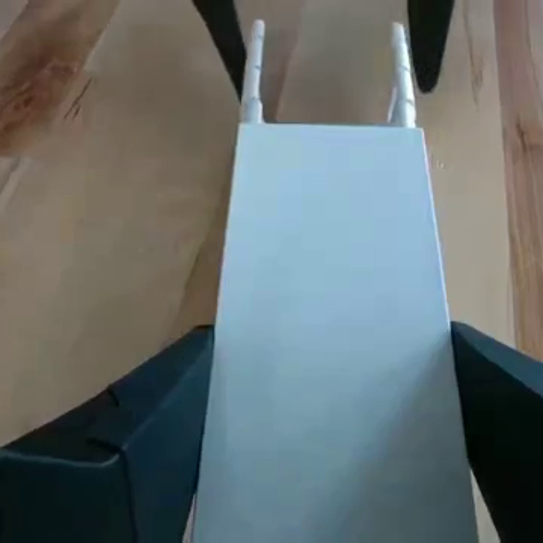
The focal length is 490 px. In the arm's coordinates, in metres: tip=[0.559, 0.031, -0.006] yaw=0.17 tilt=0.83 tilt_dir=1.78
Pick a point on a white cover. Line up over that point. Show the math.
White cover: at (332, 272)
Going straight down, the gripper lands at: (348, 350)
Offset right in the image ≈ -0.003 m
Offset up in the image ≈ 0.012 m
Image right, in the arm's axes = (cos(yaw), sin(yaw)) = (cos(0.17), sin(0.17)) = (0.986, 0.169)
Image up, in the arm's axes = (-sin(yaw), cos(yaw)) = (-0.169, 0.986)
Move = offset right · image right + offset up · image up = -0.003 · (0.986, 0.169) + 0.012 · (-0.169, 0.986) = (-0.005, 0.011) m
Goal = tip + move = (0.559, 0.031) + (-0.005, 0.011) = (0.554, 0.042) m
Length of the move = √((-0.005)² + 0.011²) = 0.012 m
Already lined up (within 0.02 m)? 0.012 < 0.02, so yes
